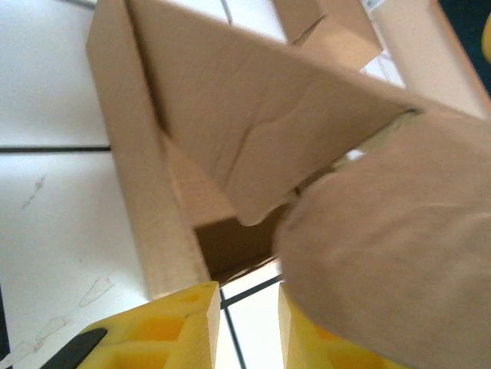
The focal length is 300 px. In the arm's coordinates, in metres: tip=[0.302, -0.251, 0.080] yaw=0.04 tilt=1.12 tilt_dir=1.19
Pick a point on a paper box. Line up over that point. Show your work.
Paper box: at (231, 147)
Going straight down, the gripper lands at: (144, 315)
Gap right in the picture ≈ -0.011 m, after correcting for the viewing angle (in raw pixels, the point is right of the landing spot)
Gap up in the picture ≈ 0.049 m
Picture right, in the arm's axes = (cos(yaw), sin(yaw)) = (cos(0.04), sin(0.04)) = (0.999, 0.040)
Picture up, in the arm's axes = (-sin(yaw), cos(yaw)) = (-0.040, 0.999)
Move = gap right × picture right + gap up × picture up = -0.011 × (0.999, 0.040) + 0.049 × (-0.040, 0.999) = (-0.013, 0.049) m
Goal = tip + move = (0.302, -0.251) + (-0.013, 0.049) = (0.289, -0.202) m
Distance to move = √((-0.013)² + 0.049²) = 0.051 m
Lined up to begin with (within 0.02 m)? 0.051 ≥ 0.02, so no
